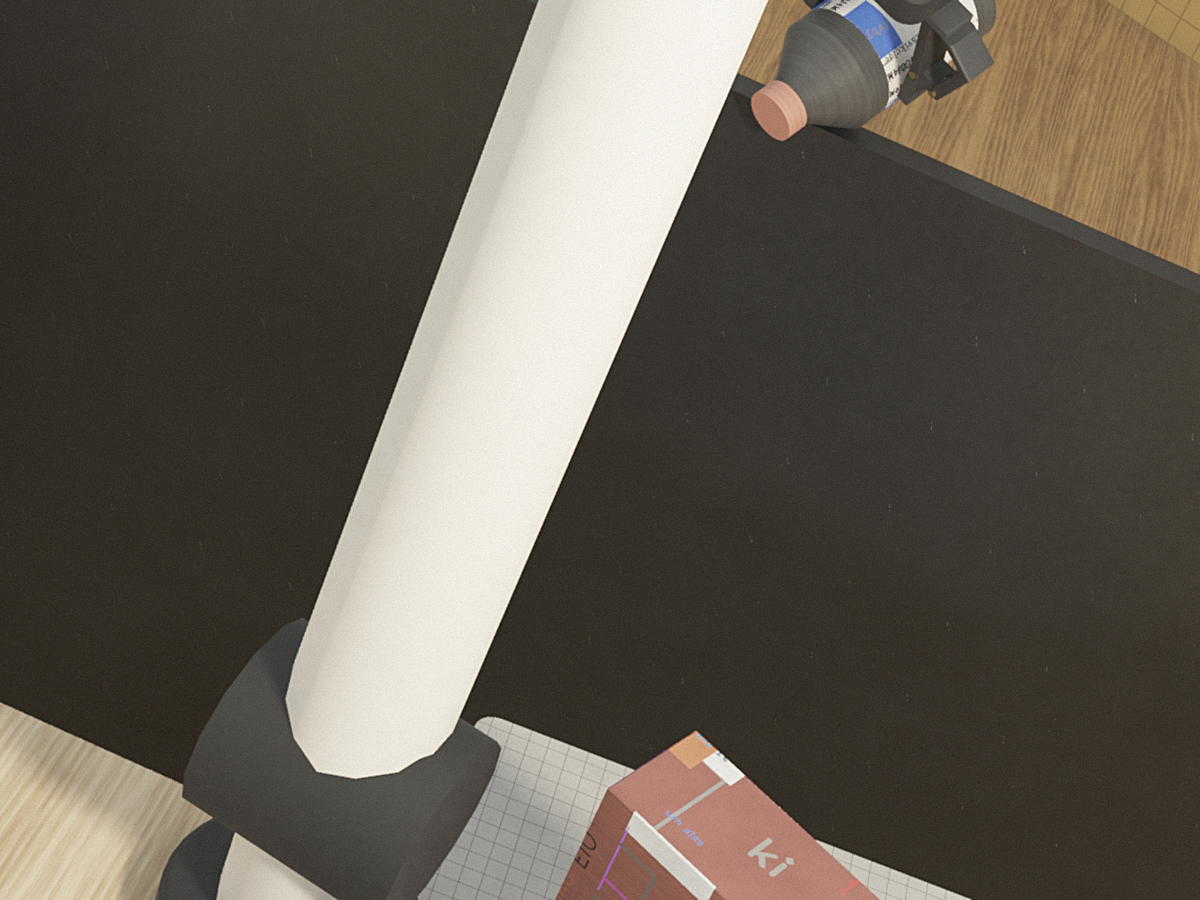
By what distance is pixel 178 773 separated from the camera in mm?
1803

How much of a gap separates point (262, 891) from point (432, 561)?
9.13 inches

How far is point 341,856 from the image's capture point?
1.108 m

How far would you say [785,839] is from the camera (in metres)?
1.105

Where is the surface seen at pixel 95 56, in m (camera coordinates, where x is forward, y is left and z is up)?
(1.457, 0.302, 0.236)

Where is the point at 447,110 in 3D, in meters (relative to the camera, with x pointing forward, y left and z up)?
(1.410, 0.088, 0.197)

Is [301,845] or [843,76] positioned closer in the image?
[301,845]

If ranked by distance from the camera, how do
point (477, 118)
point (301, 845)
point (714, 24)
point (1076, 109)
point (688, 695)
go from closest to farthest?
point (714, 24) < point (301, 845) < point (477, 118) < point (688, 695) < point (1076, 109)

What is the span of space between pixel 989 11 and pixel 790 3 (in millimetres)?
2297

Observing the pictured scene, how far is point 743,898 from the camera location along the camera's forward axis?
3.516 ft

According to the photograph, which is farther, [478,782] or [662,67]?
[478,782]

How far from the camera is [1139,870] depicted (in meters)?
1.594

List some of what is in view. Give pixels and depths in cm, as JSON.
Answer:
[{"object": "bottle", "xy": [844, 66], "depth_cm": 130.9}]

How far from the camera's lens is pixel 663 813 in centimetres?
109.4

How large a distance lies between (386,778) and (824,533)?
1.568ft

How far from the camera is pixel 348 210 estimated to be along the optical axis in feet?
4.822

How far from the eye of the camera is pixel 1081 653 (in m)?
1.506

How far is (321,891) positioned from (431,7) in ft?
1.675
